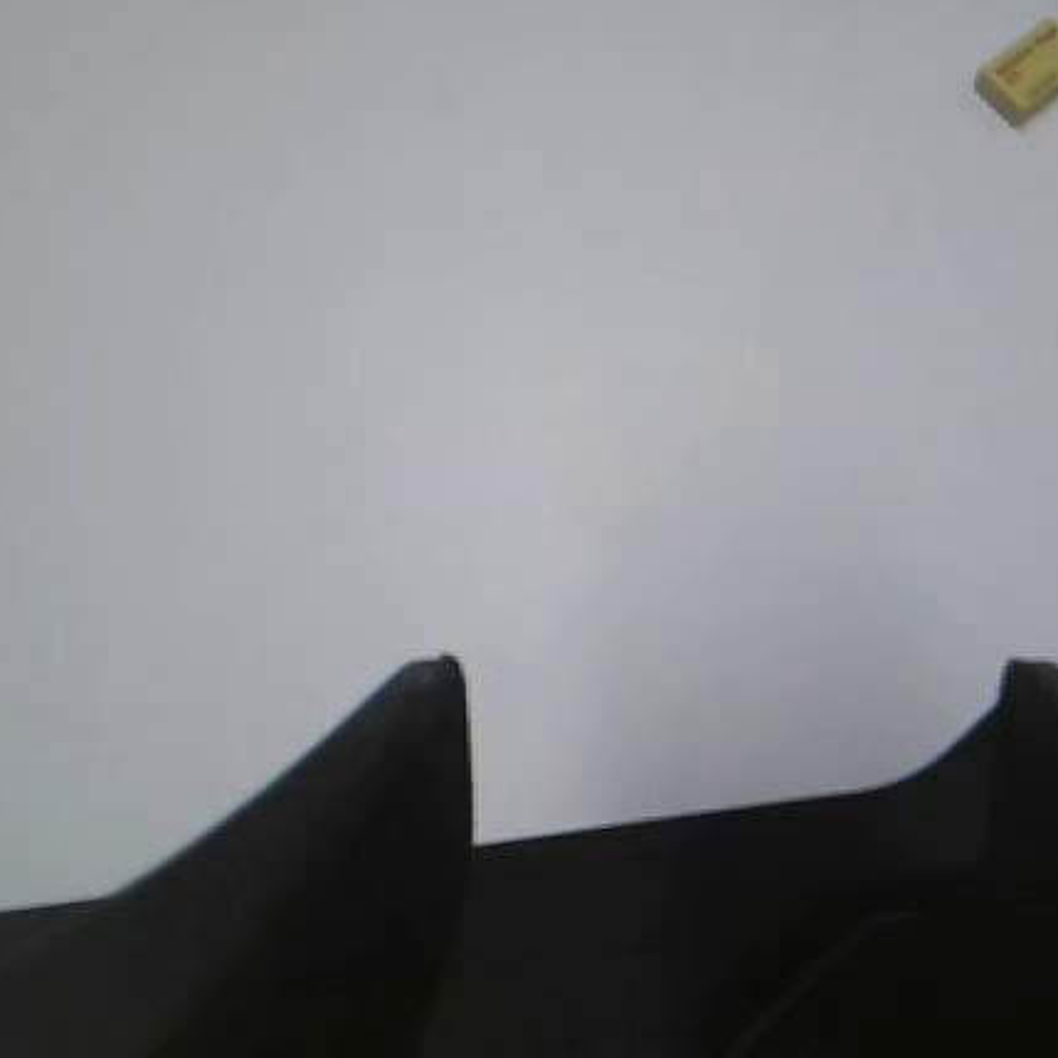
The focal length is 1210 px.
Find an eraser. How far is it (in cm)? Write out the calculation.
Pixel: (1027, 77)
Endpoints: (1013, 46), (1055, 98)
Apparent size = sqrt((1055 - 1013)^2 + (98 - 46)^2) = 67 px
True size: about 2.2 cm
Depth = focal length * true size / apparent size = 1210 * 2.2 / 67 = 39.7 cm
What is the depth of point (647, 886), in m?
0.320
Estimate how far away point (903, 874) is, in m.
0.322
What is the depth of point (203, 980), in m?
0.068
